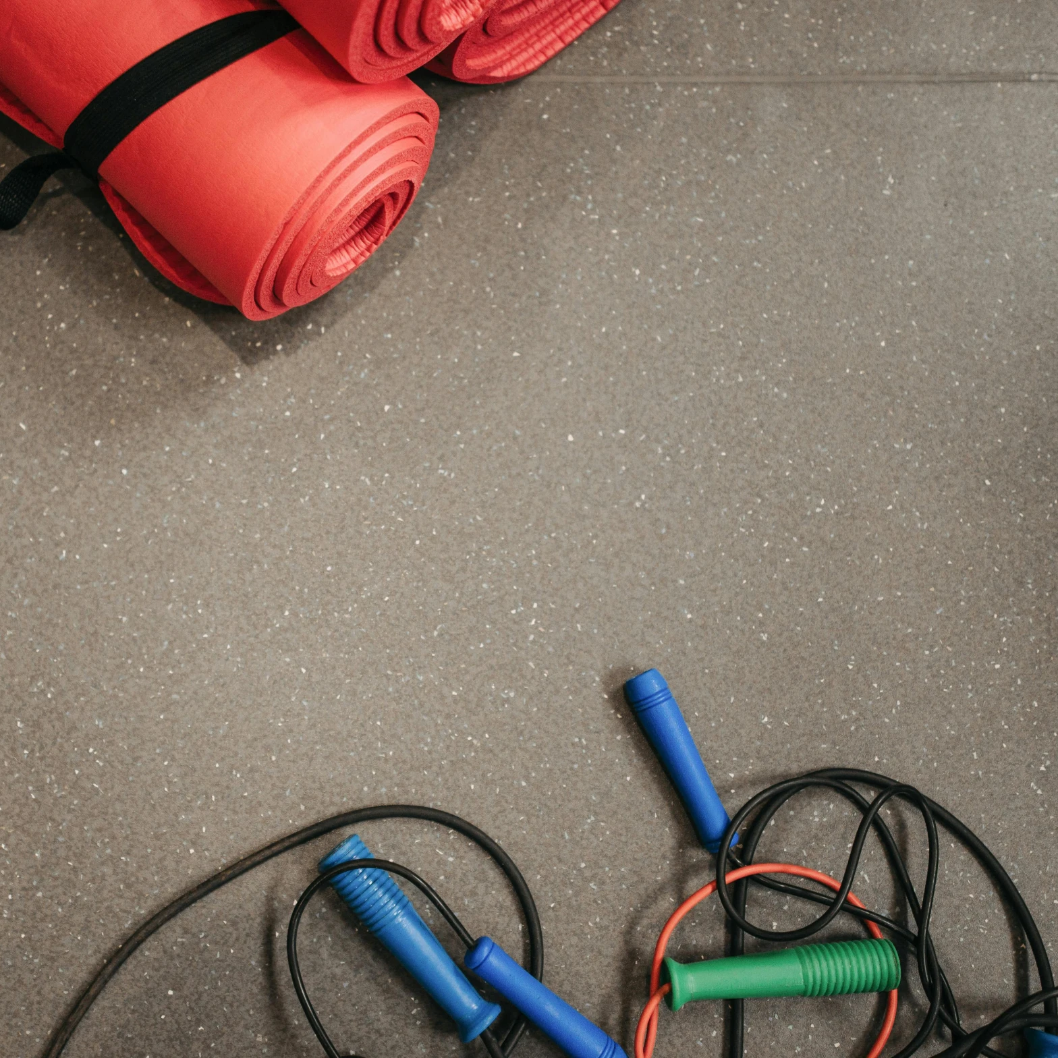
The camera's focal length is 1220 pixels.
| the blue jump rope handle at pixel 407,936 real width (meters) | 0.024 |
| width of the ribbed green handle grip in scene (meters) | 0.025 |
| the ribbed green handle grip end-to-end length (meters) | 0.124 |
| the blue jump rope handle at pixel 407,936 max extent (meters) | 0.125 |
